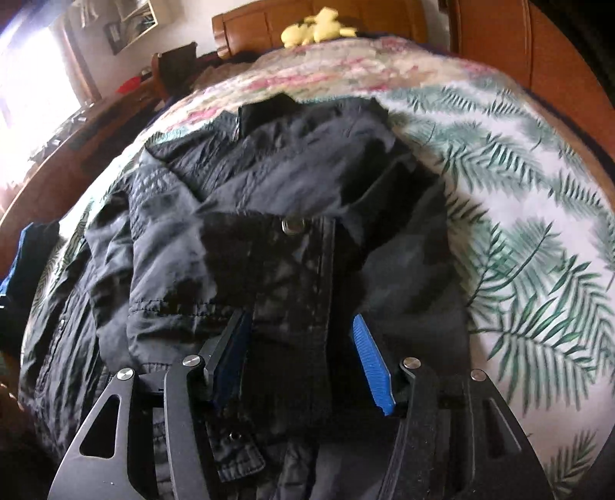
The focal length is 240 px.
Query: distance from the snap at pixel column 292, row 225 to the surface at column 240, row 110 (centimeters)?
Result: 31.1
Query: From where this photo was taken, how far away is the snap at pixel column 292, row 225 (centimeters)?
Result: 15.0
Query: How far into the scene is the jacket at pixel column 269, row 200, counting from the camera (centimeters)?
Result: 19.3
